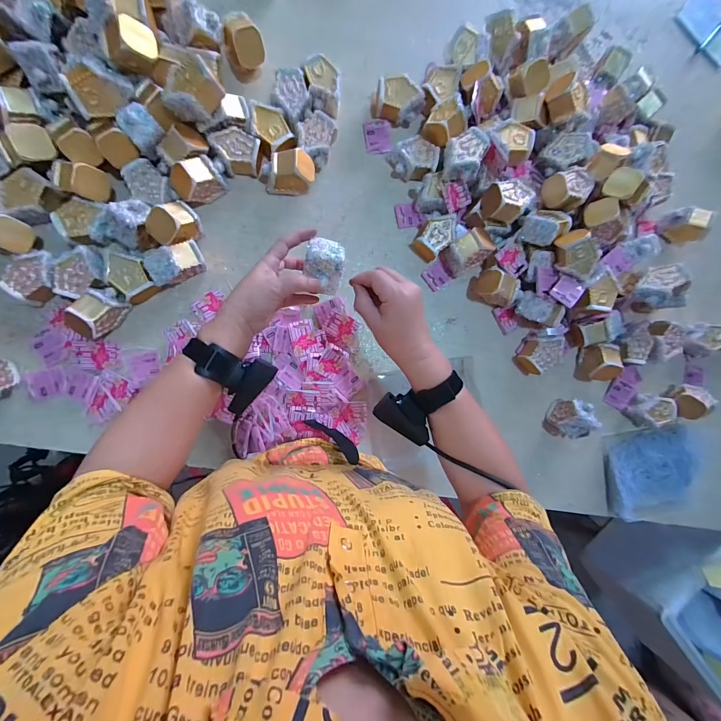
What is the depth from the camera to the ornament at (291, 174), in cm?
58.0
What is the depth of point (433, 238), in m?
0.610
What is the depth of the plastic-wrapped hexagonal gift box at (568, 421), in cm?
66.2
